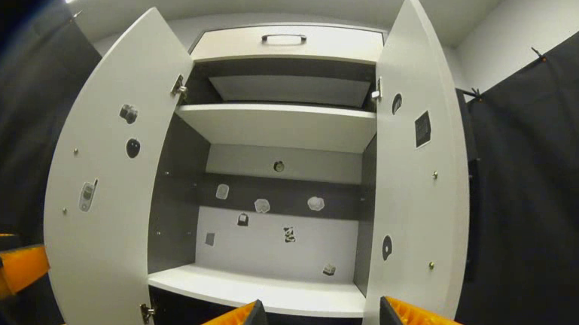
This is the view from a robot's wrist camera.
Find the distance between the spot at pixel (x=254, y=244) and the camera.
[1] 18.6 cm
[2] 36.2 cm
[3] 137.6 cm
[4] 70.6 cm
[4] 70.6 cm
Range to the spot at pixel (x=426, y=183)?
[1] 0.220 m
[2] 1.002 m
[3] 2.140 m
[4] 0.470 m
[1] 0.220 m
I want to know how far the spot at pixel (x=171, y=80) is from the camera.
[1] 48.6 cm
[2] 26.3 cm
[1] 48.6 cm
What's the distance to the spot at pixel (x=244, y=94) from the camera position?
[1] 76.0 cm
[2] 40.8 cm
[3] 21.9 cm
[1] 76.0 cm
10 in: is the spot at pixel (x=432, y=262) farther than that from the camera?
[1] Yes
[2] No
[2] No
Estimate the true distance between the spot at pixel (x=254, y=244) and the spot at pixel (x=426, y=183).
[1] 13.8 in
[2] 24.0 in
[2] 24.0 in
